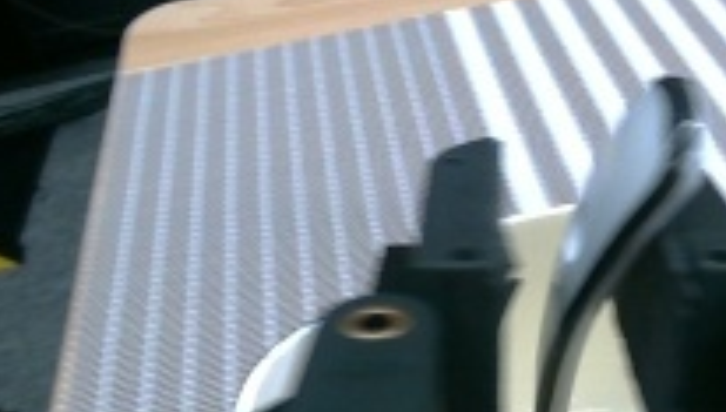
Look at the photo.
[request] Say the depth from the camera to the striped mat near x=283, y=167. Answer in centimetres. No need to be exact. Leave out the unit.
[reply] 31
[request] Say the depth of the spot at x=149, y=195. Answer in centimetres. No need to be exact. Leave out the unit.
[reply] 31
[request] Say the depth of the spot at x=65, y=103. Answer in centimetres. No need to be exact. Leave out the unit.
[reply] 153
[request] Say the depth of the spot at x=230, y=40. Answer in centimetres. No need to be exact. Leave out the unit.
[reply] 38
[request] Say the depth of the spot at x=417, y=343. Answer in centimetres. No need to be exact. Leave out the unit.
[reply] 7
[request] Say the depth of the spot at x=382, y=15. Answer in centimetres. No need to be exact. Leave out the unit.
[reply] 37
